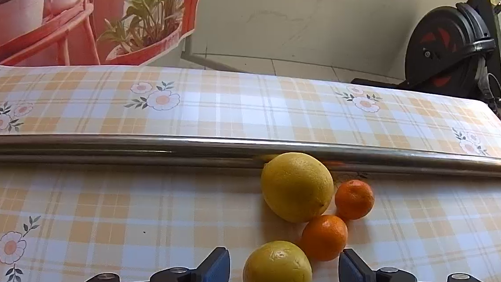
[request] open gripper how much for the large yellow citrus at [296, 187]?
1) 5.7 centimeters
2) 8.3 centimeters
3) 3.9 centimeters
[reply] 1)
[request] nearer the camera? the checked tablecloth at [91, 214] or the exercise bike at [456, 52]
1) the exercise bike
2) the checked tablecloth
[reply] 2)
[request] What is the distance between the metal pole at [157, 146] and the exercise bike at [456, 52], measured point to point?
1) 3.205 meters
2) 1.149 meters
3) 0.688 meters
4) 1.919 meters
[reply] 2)
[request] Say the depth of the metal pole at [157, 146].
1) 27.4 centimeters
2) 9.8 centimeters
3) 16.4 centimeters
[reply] 1)
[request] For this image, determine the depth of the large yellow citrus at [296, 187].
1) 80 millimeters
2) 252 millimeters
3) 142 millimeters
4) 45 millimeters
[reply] 2)
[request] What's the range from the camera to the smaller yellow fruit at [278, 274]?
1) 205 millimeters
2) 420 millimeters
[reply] 1)
